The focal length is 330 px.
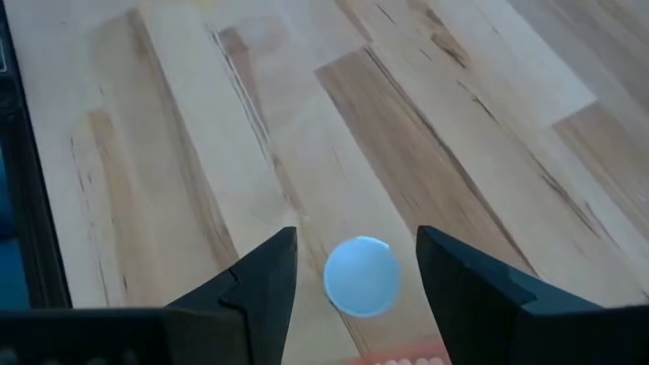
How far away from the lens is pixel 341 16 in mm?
218

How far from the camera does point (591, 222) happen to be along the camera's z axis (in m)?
0.17

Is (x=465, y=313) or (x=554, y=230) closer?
(x=465, y=313)

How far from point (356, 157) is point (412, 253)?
0.06 meters

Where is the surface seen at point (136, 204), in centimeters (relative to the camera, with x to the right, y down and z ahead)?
(-11.6, 1.3, 19.4)

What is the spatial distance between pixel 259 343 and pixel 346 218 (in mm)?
116

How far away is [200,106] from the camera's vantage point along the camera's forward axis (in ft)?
0.69

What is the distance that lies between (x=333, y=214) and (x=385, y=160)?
4.3cm

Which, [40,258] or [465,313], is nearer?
[465,313]

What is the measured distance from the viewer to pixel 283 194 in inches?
7.35

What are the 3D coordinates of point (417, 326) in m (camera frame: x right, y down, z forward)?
(0.042, 0.071, 0.160)

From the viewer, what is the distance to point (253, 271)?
0.239ft

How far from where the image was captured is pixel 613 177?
0.560ft

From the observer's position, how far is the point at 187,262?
0.18 m

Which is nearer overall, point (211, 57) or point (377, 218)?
point (377, 218)

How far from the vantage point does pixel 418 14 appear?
0.21 meters

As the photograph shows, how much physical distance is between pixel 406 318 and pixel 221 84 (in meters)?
0.18

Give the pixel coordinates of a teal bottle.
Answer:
(360,276)
